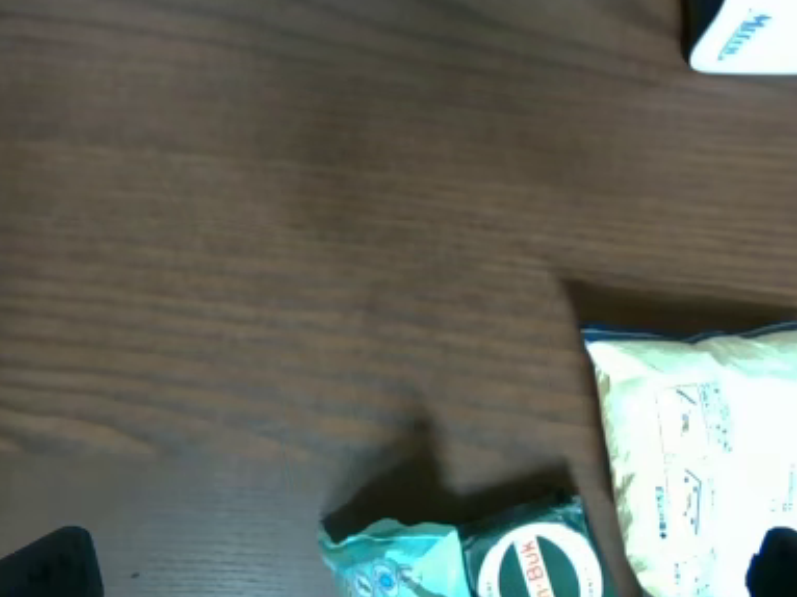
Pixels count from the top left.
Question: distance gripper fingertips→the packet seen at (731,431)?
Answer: approximately 22.1 centimetres

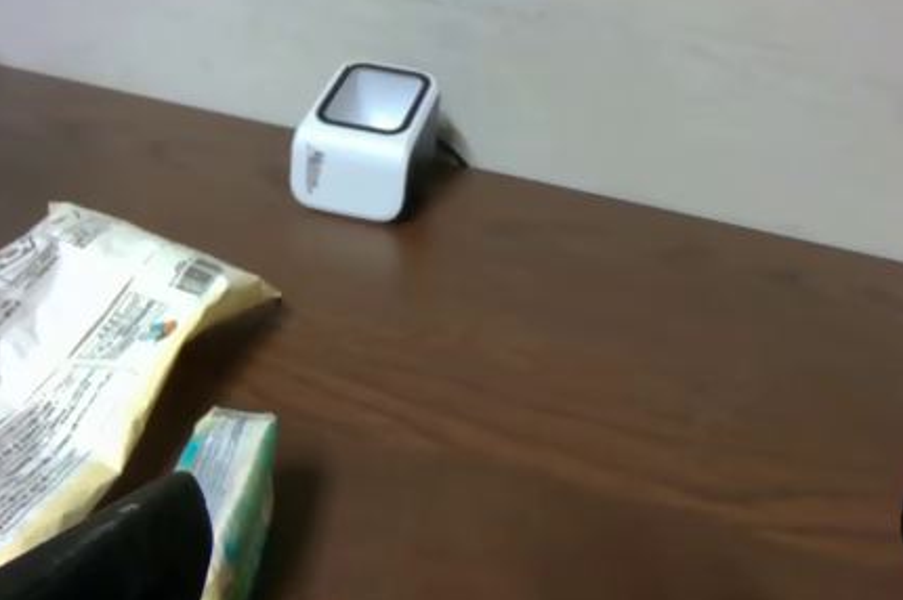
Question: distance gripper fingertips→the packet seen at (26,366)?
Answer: approximately 29.4 centimetres

